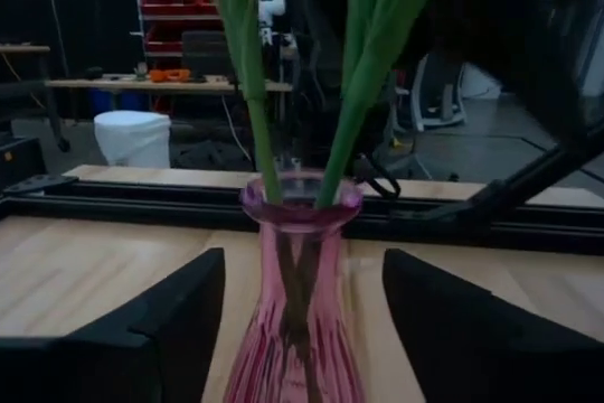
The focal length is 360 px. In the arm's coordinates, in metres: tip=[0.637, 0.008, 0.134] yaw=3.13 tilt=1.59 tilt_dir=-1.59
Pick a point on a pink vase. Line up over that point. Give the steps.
Pink vase: pixel (294, 364)
Where the gripper would land: (309, 267)
Error right in the image ~ -0.004 m
Error up in the image ~ -0.003 m
Image right, in the arm's axes = (cos(yaw), sin(yaw)) = (cos(3.13), sin(3.13)) = (-1.000, 0.012)
Image up, in the arm's axes = (-sin(yaw), cos(yaw)) = (-0.012, -1.000)
Move = error right * image right + error up * image up = -0.004 * (-1.000, 0.012) + (-0.003) * (-0.012, -1.000) = (0.004, 0.003) m
Target = tip + move = (0.637, 0.008) + (0.004, 0.003) = (0.641, 0.011) m
Distance to move = sqrt(0.004**2 + 0.003**2) = 0.005 m
Lined up to begin with (within 0.02 m)? 0.005 < 0.02, so yes
